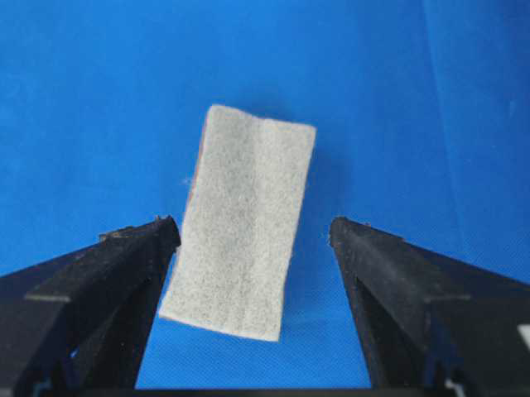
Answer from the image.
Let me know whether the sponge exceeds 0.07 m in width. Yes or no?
no
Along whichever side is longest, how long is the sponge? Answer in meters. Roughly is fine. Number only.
0.11
